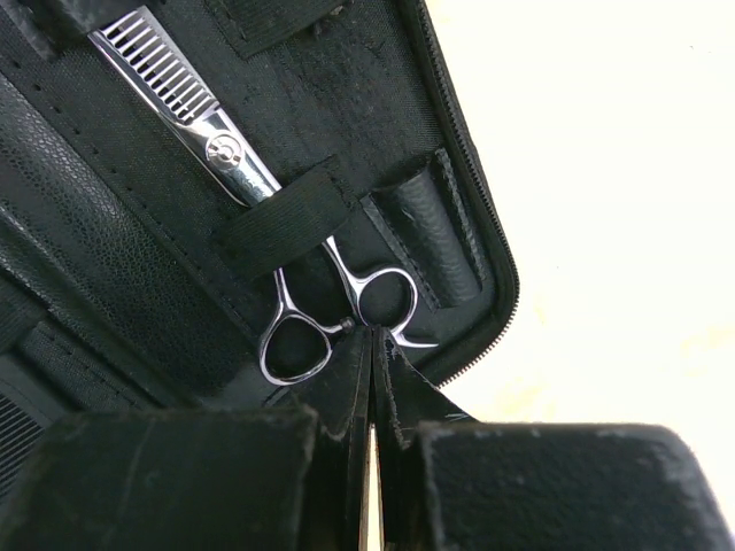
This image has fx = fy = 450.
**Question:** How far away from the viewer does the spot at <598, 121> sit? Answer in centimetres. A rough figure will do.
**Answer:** About 17cm.

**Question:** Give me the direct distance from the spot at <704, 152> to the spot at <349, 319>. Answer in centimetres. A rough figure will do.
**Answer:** About 17cm.

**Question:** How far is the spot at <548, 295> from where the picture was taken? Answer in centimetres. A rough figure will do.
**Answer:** About 19cm.

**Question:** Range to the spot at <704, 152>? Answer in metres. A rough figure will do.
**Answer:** About 0.20m.

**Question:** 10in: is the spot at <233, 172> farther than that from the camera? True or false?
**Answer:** False.

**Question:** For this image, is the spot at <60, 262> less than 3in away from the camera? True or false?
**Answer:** False.

